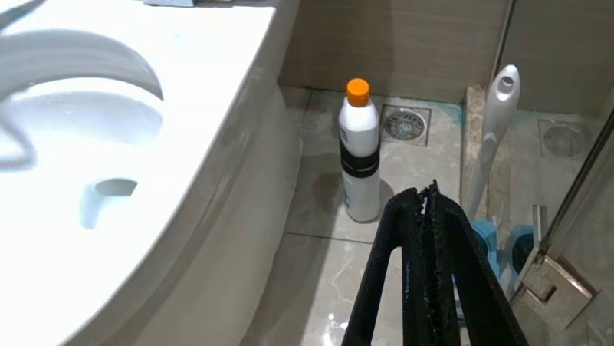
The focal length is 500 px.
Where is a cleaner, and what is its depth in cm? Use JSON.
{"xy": [359, 155], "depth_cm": 74.9}
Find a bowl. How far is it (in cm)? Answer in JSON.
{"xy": [18, 205], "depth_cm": 59.3}
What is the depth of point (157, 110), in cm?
57.6
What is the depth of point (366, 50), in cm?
97.6
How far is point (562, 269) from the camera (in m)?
0.455
